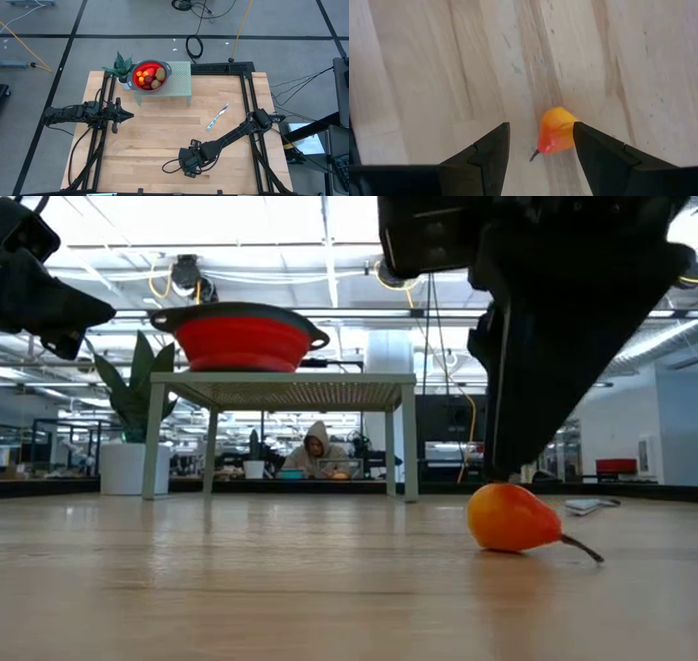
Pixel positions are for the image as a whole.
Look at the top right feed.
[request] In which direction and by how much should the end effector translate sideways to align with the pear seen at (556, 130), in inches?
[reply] Right by 0.4 in.
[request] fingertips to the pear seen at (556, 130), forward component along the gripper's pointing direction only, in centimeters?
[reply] Around 0.8 cm.
